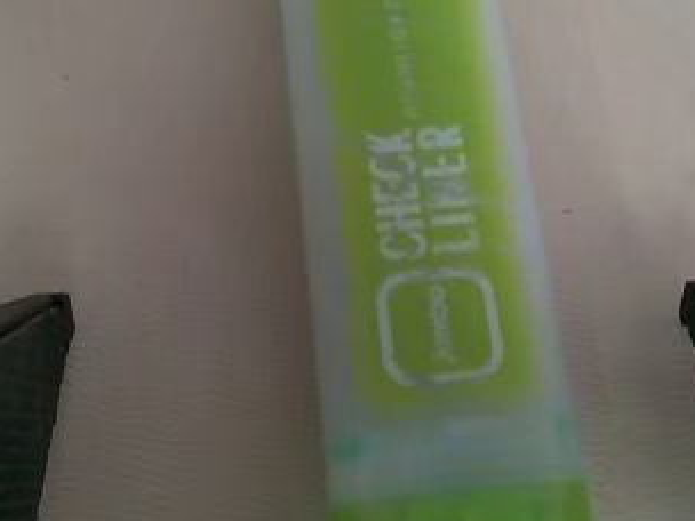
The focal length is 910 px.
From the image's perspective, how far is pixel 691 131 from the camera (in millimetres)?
111

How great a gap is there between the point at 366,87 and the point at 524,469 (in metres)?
0.041

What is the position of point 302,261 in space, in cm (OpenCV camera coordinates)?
(-0.5, 0.0, 10.5)

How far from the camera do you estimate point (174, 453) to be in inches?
3.78

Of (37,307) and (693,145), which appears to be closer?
(37,307)

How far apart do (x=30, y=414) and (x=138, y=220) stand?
30mm

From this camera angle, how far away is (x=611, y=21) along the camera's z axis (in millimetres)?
116

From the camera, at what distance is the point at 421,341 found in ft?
0.278

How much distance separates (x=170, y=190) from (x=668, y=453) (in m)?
0.064

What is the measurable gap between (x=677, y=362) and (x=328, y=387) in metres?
0.043

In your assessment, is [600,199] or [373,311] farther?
[600,199]

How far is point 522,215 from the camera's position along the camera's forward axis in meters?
0.090

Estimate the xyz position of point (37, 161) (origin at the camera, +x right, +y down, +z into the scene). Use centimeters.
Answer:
(-3.7, -1.2, 10.7)

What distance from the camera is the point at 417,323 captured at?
3.35 inches

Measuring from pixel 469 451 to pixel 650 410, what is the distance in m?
0.030

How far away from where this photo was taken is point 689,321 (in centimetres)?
10.3

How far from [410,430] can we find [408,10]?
4.5 centimetres

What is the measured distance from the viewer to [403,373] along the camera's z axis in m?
0.084

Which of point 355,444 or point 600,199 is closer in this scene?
point 355,444

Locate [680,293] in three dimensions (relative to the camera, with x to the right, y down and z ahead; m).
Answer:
(0.039, 0.004, 0.106)

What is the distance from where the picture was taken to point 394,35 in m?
0.096
